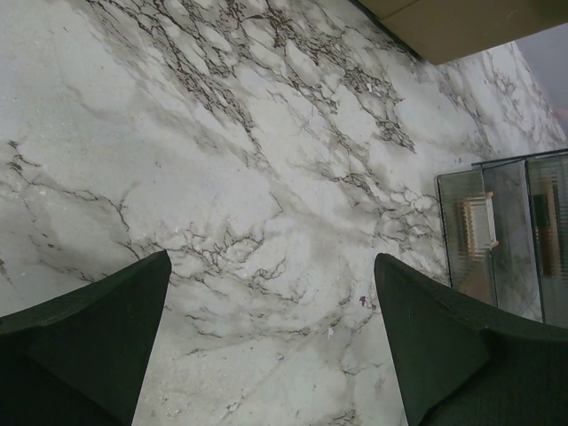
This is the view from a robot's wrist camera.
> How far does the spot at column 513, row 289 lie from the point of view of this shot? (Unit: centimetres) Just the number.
47.0
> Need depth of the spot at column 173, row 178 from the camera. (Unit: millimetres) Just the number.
205
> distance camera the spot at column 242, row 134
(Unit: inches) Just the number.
9.3
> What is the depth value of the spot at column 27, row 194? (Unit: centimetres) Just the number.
16.1
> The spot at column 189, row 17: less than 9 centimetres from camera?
No
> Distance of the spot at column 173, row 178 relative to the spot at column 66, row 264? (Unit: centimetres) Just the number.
7.2
